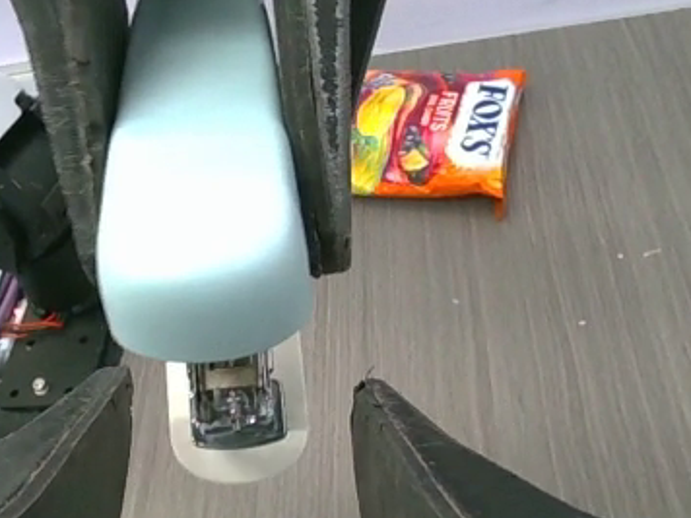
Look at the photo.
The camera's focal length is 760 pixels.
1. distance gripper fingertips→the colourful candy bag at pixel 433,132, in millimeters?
411 mm
